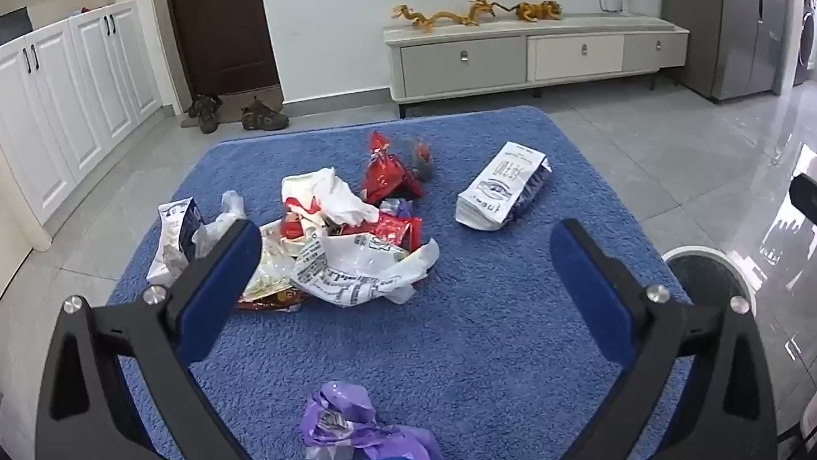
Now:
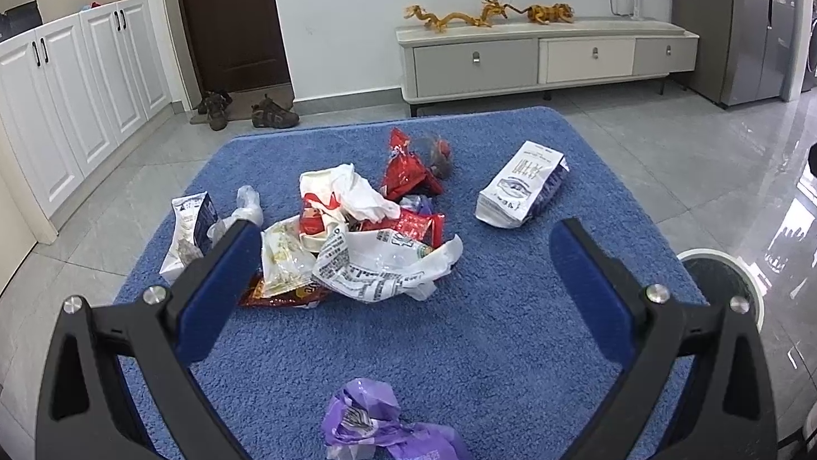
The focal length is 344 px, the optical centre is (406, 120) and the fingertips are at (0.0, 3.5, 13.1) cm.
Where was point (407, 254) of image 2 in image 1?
[384, 258]
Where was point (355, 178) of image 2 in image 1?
[335, 182]
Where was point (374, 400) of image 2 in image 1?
[348, 403]
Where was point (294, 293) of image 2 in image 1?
[276, 297]
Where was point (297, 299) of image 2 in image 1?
[279, 303]
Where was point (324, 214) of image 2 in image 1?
[303, 218]
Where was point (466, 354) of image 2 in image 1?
[443, 357]
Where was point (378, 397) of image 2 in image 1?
[352, 400]
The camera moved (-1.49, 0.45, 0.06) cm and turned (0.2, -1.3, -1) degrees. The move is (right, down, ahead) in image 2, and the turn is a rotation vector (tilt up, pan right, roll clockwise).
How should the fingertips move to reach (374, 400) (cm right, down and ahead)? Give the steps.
Same point in image 1: (348, 403)
Lens distortion: too large to triangulate
Depth: about 14.5 cm
Right of the camera: about -1.8 cm
Down from the camera: about 15.8 cm
From the fingertips = (right, down, depth) - fingertips = (-1.8, 15.8, 14.5) - (0.0, 3.5, 13.1) = (-1.8, 12.3, 1.4) cm
If I closed now, would that point be between the fingertips? no
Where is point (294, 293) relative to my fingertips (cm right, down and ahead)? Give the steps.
Same point in image 1: (276, 297)
Lens distortion: too large to triangulate
Depth: about 26.0 cm
Right of the camera: about -9.7 cm
Down from the camera: about 15.1 cm
From the fingertips = (right, down, depth) - fingertips = (-9.7, 15.1, 26.0) - (0.0, 3.5, 13.1) = (-9.7, 11.6, 12.9) cm
If I closed now, would that point be between the fingertips? no
